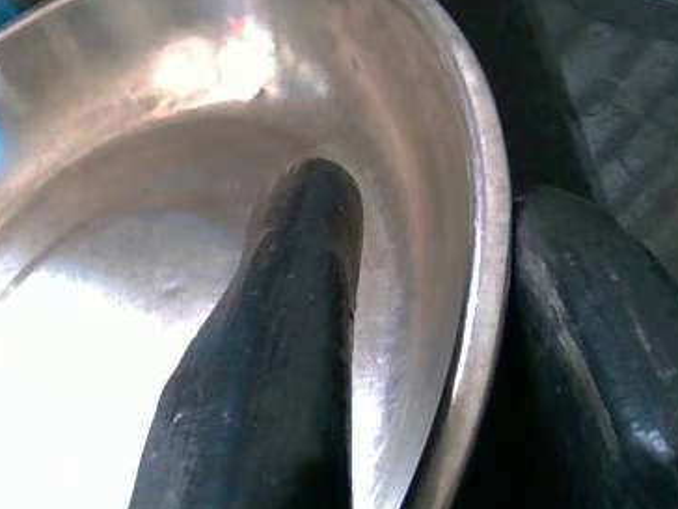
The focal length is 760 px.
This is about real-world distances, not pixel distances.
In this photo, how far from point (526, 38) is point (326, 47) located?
0.137ft

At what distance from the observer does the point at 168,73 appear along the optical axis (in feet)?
0.611

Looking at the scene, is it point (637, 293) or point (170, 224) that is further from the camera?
point (170, 224)

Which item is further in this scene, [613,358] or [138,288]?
[138,288]

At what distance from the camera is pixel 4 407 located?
0.541ft

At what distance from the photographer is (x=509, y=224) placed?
8.5 centimetres

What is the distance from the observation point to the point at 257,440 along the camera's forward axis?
6.0 centimetres

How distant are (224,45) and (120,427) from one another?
8.9cm

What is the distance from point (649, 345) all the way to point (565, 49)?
99 mm

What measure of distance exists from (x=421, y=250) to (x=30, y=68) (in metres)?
0.129

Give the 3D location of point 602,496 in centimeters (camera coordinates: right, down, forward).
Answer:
(2.2, 2.0, 6.5)

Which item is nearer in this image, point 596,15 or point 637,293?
point 637,293

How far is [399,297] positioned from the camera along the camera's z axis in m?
0.127

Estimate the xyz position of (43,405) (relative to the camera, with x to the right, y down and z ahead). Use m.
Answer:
(-0.062, 0.032, 0.159)

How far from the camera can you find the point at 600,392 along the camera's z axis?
65 millimetres

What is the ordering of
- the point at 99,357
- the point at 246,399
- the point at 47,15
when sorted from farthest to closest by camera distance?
the point at 47,15 → the point at 99,357 → the point at 246,399

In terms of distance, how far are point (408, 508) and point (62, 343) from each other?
0.118 meters

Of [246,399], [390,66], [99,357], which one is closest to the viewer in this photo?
[246,399]

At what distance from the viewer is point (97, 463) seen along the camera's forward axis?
144 mm

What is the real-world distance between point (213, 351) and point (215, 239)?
3.78 inches

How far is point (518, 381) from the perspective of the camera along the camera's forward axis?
7.9 centimetres

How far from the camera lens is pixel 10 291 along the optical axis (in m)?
0.187

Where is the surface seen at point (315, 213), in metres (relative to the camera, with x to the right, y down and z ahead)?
(-0.003, -0.005, 0.084)
